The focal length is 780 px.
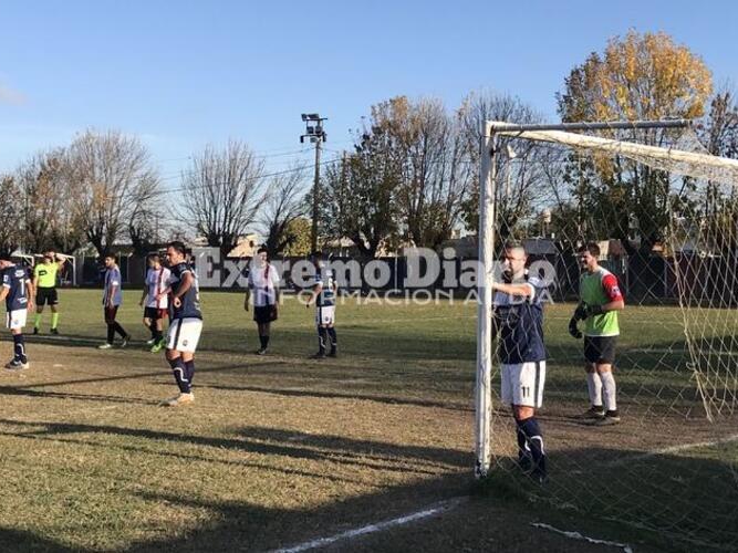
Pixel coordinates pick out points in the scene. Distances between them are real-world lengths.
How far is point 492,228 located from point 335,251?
50.6m

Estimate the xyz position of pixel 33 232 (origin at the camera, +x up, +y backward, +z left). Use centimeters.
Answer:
(355, -6324, 2724)

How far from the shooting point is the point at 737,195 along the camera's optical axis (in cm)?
799

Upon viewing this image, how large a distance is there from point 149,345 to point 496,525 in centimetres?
1266

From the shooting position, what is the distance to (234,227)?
62.4 meters

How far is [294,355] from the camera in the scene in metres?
15.1

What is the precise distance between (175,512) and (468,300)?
29738mm

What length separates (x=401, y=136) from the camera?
171 ft

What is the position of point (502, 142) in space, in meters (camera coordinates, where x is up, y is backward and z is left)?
(1.11, -6.40, -1.11)

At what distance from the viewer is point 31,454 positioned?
6.93m

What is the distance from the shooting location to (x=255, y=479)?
6225 mm

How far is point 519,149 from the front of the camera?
6.56 m

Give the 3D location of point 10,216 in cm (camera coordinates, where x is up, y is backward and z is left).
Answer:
(494, -6382, 2939)

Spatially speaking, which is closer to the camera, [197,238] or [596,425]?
[596,425]

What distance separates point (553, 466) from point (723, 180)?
9.92ft

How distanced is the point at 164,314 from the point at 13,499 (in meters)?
10.8

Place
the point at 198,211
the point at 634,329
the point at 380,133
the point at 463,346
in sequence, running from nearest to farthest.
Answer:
the point at 463,346 → the point at 634,329 → the point at 380,133 → the point at 198,211

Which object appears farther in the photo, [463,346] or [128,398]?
[463,346]

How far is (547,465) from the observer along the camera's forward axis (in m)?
6.86

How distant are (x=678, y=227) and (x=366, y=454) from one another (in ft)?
14.3

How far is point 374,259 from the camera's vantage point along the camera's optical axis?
168 feet

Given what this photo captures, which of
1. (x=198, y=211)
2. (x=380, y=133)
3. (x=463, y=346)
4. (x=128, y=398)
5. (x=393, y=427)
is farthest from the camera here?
(x=198, y=211)

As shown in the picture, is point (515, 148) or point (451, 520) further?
point (515, 148)
